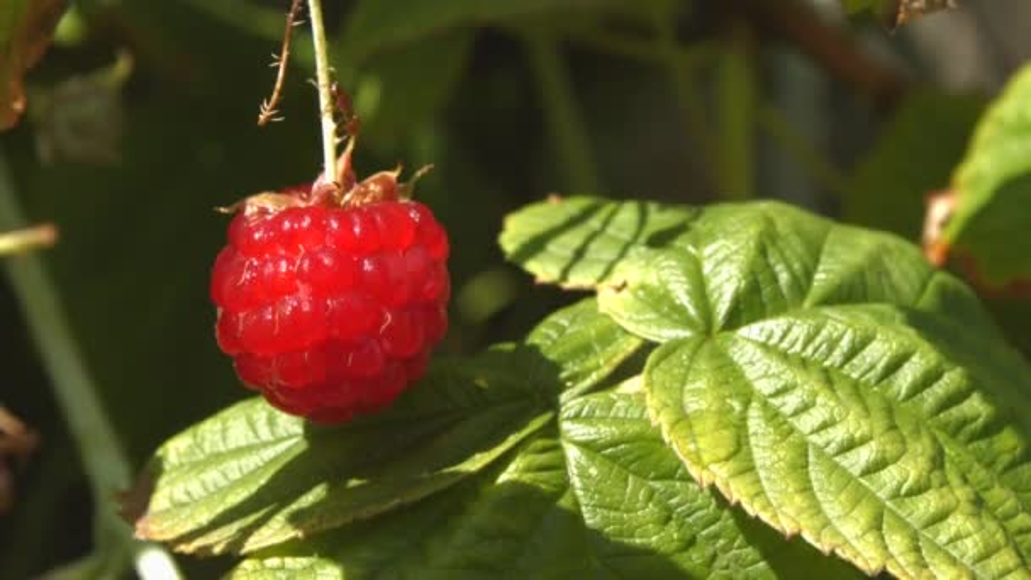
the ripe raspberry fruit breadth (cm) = 1.9
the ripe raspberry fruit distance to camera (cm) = 19.5
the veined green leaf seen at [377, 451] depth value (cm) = 20.8
